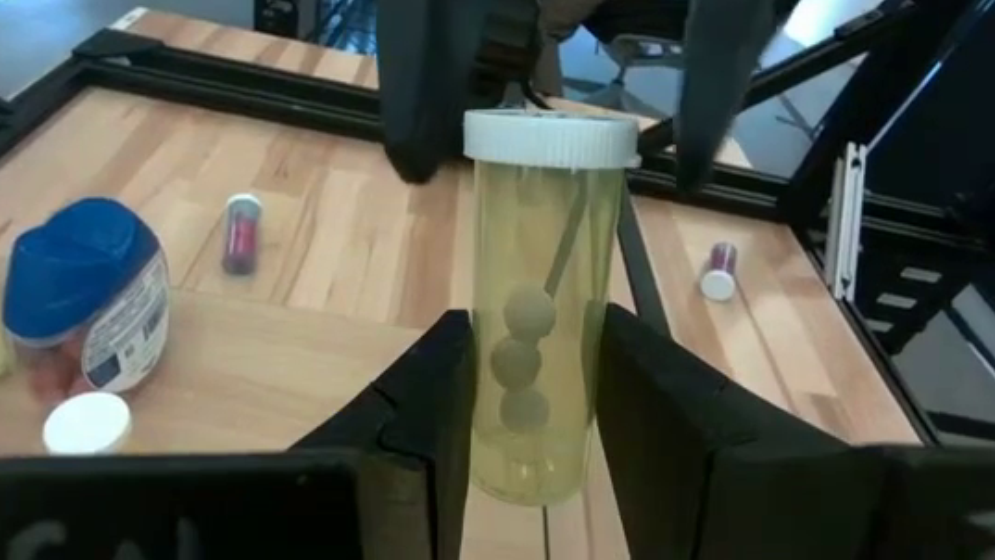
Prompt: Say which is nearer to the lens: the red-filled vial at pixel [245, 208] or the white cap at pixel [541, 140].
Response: The white cap.

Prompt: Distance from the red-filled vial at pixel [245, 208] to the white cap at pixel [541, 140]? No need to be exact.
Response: Approx. 40 centimetres.

